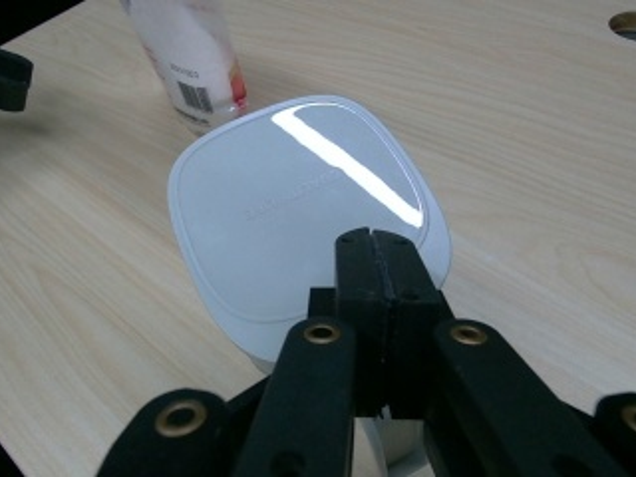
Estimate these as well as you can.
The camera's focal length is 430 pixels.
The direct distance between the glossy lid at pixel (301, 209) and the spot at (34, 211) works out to 27 cm.
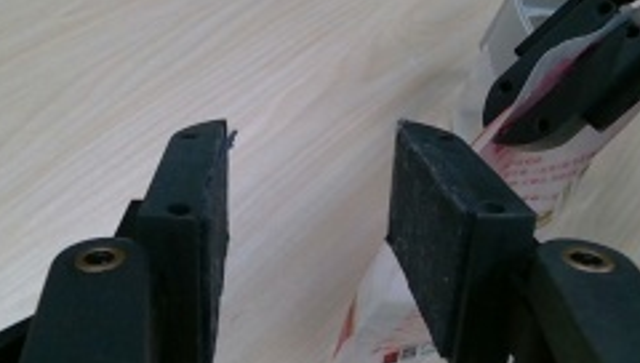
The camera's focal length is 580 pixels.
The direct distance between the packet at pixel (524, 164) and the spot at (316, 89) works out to 26 cm.
